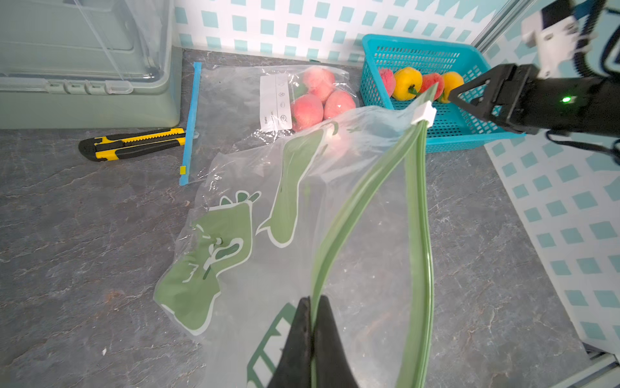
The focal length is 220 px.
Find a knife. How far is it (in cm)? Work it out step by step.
Location: (130, 144)
Opposite edges: (131, 133), (134, 157)
Size in the image = √((134 - 131)² + (157 - 133)²) = 24 px
Real size ≈ 3.8 cm
Distance from the camera = focal length × real size / size in the image = 220 × 3.8 / 24 = 34.8 cm
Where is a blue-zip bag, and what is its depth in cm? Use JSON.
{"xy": [232, 100], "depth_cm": 44.0}
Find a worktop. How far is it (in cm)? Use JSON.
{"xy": [67, 218], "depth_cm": 30.2}
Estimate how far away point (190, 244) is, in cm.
31.7
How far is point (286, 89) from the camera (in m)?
0.400
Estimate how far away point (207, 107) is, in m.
0.420
